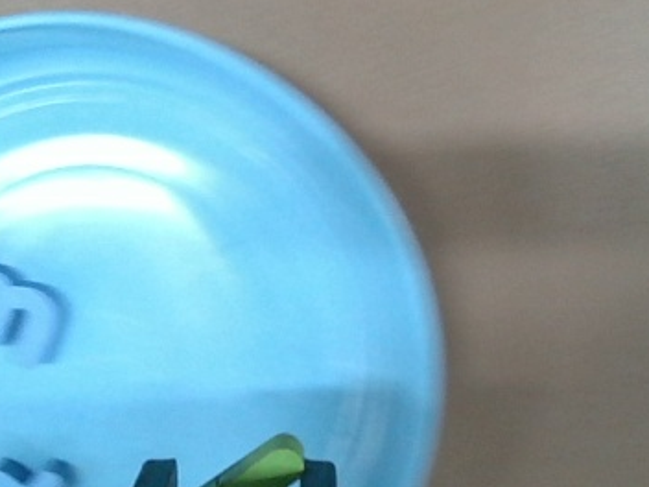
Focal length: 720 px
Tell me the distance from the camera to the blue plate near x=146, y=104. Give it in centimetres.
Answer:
20.2
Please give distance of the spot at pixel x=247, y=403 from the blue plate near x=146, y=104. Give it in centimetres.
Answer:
9.5
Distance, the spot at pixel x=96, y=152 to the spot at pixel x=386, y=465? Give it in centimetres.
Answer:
12.5
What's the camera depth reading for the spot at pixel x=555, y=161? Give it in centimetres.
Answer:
21.4
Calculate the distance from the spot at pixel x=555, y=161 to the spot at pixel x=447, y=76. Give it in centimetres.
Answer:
4.1
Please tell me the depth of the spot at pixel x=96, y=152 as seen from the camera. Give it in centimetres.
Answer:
20.8
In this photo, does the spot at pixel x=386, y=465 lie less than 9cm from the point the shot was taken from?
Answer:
no
